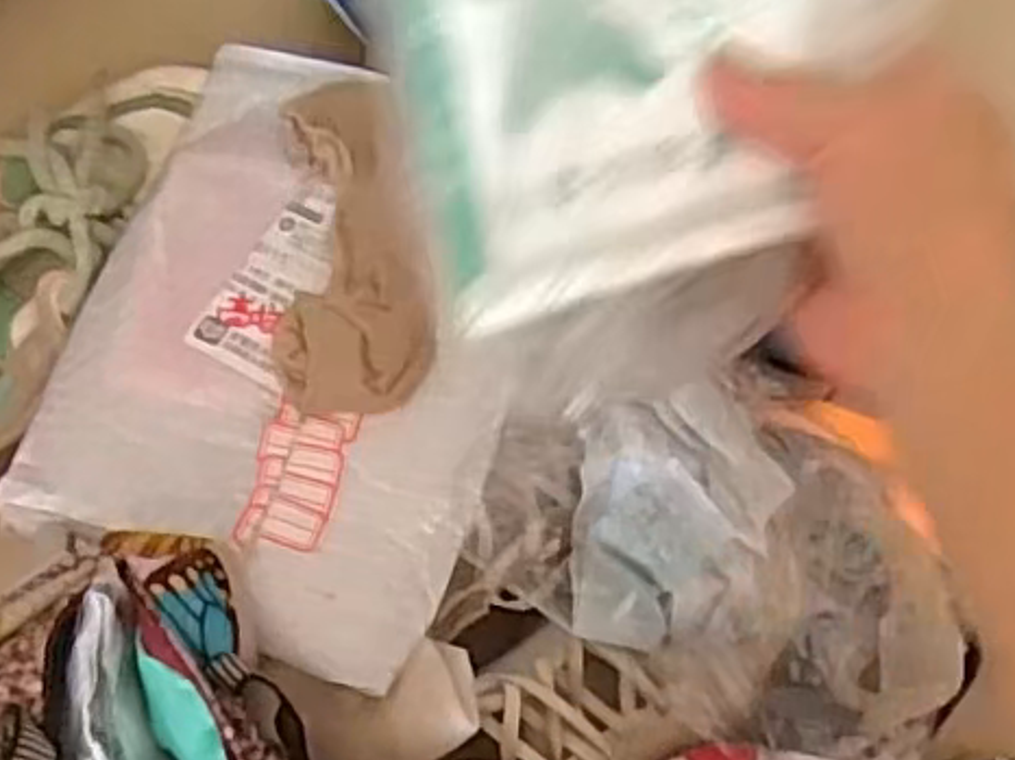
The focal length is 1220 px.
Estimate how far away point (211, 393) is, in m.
0.496
